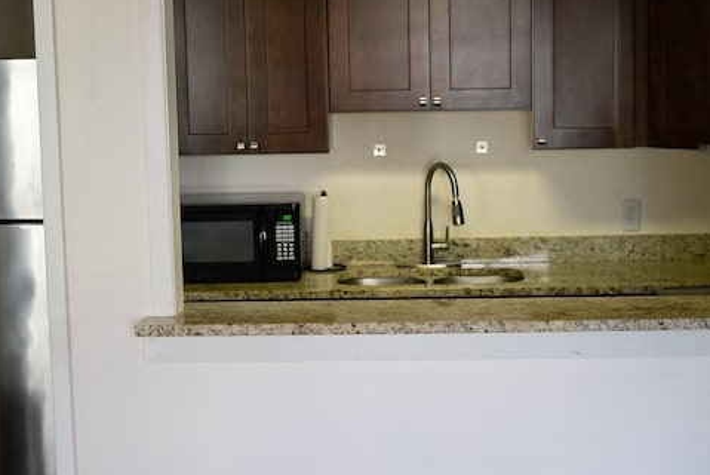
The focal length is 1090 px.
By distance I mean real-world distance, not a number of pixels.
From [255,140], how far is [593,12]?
1436mm

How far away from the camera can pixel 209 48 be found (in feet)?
14.4

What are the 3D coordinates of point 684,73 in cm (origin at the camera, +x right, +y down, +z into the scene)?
(123, -61, 408)

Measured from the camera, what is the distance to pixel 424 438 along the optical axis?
2.97m

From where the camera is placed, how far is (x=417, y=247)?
472 centimetres

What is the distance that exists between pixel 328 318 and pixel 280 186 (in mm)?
1819

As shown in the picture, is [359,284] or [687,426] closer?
[687,426]

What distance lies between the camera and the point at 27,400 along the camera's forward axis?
4.15 metres

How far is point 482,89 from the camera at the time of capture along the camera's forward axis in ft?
14.3

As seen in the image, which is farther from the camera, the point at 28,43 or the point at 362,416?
the point at 28,43

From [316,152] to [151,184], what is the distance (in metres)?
1.53

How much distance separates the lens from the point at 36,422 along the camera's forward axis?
4154 mm

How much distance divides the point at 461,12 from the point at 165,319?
1994 millimetres

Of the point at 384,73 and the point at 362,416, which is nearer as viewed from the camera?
the point at 362,416

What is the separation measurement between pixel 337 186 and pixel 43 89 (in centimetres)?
195

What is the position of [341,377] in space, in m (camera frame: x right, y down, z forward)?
(-0.04, 0.38, 2.96)

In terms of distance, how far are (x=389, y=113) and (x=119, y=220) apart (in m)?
1.94

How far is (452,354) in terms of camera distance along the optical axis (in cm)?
294

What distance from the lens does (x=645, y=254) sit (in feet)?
15.2

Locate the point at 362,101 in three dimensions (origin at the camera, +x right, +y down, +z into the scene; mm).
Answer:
(30, -546, 4386)

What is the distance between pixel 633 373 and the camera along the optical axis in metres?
2.93
